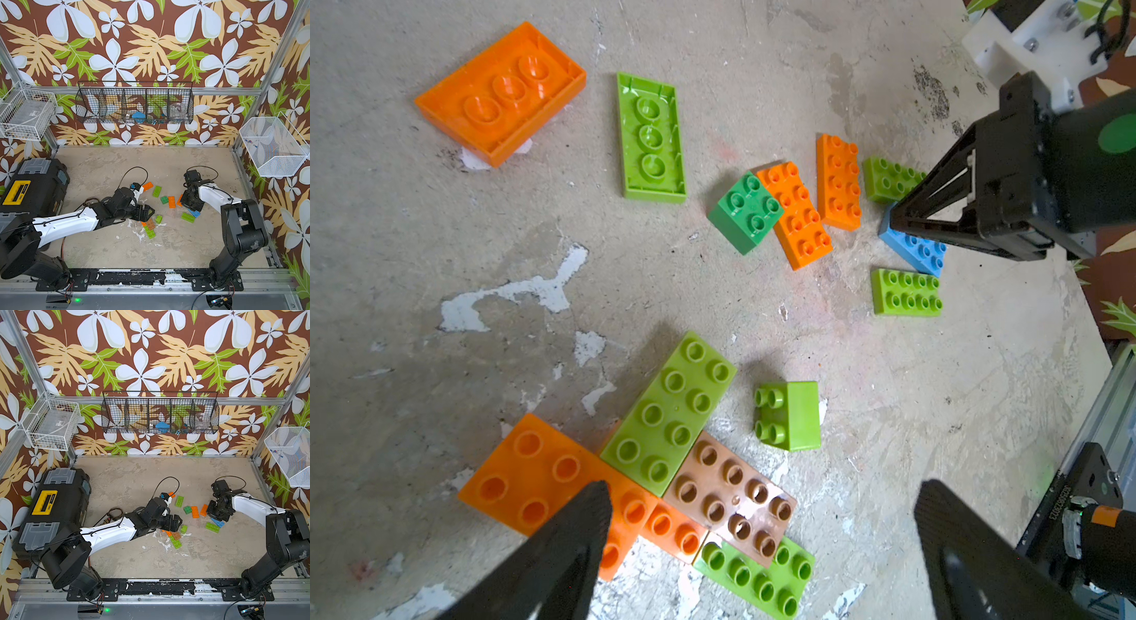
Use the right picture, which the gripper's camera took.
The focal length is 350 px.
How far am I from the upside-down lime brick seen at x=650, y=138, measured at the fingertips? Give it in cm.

18.0 centimeters.

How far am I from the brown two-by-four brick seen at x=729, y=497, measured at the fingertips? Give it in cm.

8.0 centimeters.

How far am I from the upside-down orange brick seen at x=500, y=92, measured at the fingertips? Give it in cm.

19.4 centimeters.

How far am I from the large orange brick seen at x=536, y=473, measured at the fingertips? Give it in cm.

9.5 centimeters.

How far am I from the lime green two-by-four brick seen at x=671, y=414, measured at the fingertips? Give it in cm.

7.8 centimeters.

